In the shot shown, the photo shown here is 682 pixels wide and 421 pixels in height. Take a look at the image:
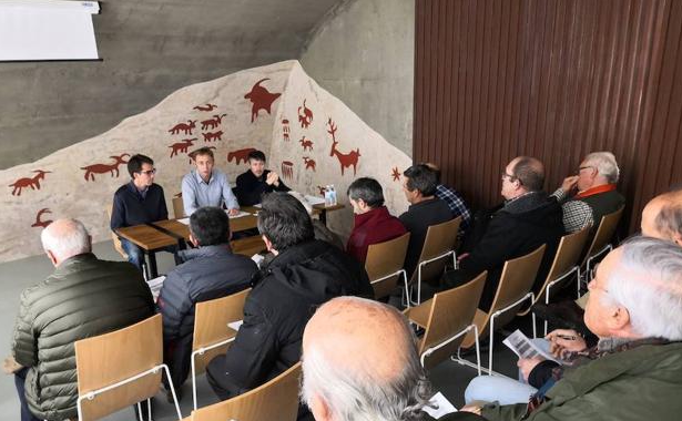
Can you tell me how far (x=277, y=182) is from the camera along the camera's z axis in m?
4.86

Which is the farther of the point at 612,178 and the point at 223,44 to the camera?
the point at 223,44

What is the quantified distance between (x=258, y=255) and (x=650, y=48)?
118 inches

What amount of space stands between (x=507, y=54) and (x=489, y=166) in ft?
3.16

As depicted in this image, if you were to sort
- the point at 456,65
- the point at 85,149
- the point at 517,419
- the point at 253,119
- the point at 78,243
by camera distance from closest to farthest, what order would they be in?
the point at 517,419
the point at 78,243
the point at 456,65
the point at 85,149
the point at 253,119

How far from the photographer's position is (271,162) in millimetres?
6852

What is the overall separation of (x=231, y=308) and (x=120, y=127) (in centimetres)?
387

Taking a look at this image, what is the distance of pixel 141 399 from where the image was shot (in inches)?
86.4

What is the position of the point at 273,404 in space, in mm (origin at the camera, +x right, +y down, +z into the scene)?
(-220, 634, 1560)

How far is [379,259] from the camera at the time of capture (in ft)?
9.94

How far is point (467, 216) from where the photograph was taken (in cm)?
392

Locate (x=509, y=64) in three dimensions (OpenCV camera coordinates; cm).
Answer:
(141, -122, 399)

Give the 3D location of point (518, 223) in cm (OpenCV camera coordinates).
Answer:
(105, 8, 283)

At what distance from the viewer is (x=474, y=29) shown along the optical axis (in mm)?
4161

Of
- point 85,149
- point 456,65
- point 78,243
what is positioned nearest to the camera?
point 78,243

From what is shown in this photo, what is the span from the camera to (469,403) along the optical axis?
1.83 m

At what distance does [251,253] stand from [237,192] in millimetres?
1586

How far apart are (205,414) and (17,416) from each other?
1989 mm

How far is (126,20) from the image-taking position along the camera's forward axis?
4258mm

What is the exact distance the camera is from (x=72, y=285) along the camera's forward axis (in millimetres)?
2008

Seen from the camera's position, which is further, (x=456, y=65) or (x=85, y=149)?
(x=85, y=149)

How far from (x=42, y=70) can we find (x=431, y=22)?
3567mm
